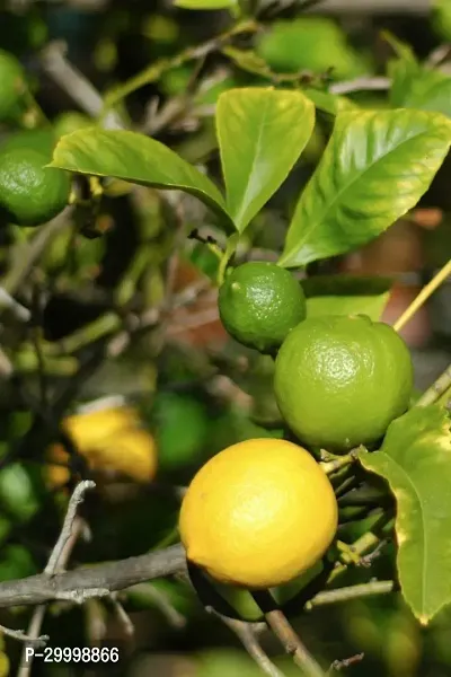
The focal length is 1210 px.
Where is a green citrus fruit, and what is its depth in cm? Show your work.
Pixel: (342, 380)
Endpoints: (281, 413), (406, 346)
Size in pixels = sqrt((406 - 281)^2 + (413 - 346)^2) = 142 px
Real size ≈ 5.8 cm
Depth = focal length * real size / size in pixels = 1210 * 5.8 / 142 = 49.4 cm
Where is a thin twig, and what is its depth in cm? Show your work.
Pixel: (58, 563)
Endpoints: (19, 676), (85, 480)
Size in pixels = sqrt((85 - 19)^2 + (676 - 480)^2) = 207 px
Real size ≈ 8.4 cm
Depth = focal length * real size / size in pixels = 1210 * 8.4 / 207 = 49.1 cm
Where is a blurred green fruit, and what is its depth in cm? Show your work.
Pixel: (179, 430)
Endpoints: (176, 394), (182, 466)
Size in pixels = sqrt((182 - 176)^2 + (466 - 394)^2) = 72 px
Real size ≈ 4.3 cm
Depth = focal length * real size / size in pixels = 1210 * 4.3 / 72 = 72.3 cm
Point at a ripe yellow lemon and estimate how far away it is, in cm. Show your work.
Pixel: (258, 513)
Endpoints: (185, 548), (328, 480)
Size in pixels = sqrt((328 - 185)^2 + (548 - 480)^2) = 158 px
Real size ≈ 6.3 cm
Depth = focal length * real size / size in pixels = 1210 * 6.3 / 158 = 48.2 cm
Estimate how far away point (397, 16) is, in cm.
91.5
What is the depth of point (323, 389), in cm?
49.1
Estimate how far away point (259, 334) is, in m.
0.512
